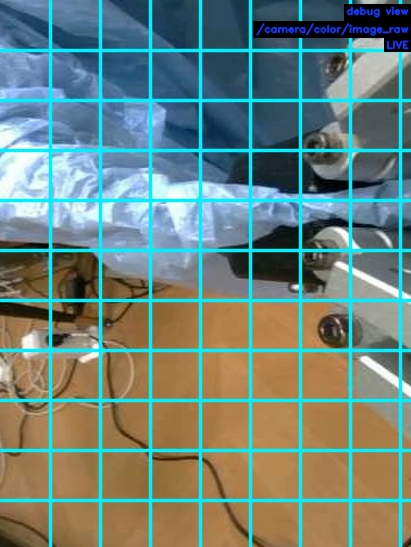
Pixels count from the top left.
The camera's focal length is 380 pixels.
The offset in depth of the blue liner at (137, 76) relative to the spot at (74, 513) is -0.977m.
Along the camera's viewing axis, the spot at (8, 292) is 1.594m out.
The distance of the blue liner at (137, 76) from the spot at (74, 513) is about 1.285m.
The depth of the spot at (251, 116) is 0.198m.
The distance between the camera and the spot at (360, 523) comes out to 0.656m.
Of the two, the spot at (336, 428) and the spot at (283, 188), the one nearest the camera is the spot at (283, 188).
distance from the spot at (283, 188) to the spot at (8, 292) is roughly 1.623m
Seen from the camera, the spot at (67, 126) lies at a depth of 0.132m.
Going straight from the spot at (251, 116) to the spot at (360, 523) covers 0.707m.
